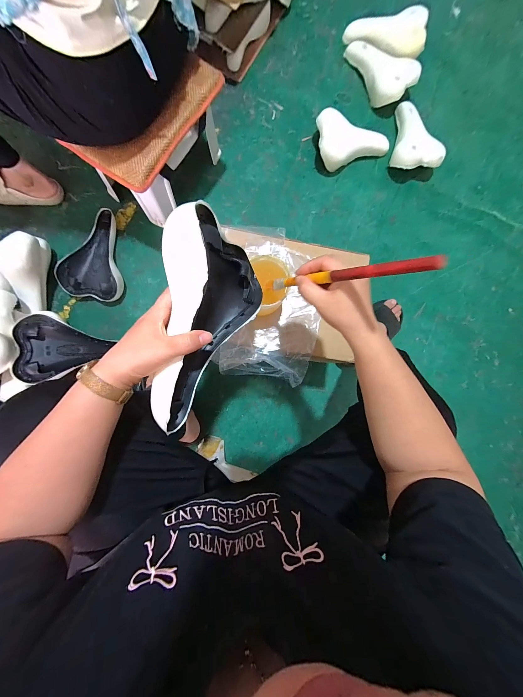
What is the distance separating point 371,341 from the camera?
11.47 inches

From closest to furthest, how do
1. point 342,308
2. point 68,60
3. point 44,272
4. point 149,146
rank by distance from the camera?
1. point 342,308
2. point 68,60
3. point 149,146
4. point 44,272

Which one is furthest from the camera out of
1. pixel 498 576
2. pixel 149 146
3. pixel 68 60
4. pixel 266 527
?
pixel 149 146

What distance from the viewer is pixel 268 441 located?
747 millimetres

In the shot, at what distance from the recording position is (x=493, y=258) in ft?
2.761

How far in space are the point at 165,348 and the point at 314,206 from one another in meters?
0.759

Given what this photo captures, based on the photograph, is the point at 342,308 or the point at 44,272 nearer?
the point at 342,308

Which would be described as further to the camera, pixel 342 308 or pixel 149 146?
pixel 149 146

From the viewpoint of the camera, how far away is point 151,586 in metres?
0.186

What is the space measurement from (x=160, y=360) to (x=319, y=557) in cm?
23.9

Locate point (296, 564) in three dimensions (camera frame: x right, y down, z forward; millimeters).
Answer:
(30, 186, 209)

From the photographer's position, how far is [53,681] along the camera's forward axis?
0.136 meters

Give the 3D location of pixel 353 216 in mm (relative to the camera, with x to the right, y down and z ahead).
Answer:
(307, -439, 808)

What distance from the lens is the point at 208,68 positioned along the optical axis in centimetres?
53.9

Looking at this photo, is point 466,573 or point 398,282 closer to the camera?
point 466,573

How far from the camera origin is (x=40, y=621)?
0.164m

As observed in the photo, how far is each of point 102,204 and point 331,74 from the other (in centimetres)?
87.1

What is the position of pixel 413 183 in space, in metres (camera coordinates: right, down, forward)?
(0.526, -0.569, 0.838)

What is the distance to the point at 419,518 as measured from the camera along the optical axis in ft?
0.735

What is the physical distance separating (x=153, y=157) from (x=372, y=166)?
0.698m

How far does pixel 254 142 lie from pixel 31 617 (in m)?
1.055

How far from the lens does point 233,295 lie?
0.351 metres

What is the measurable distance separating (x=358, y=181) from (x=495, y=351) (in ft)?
2.452
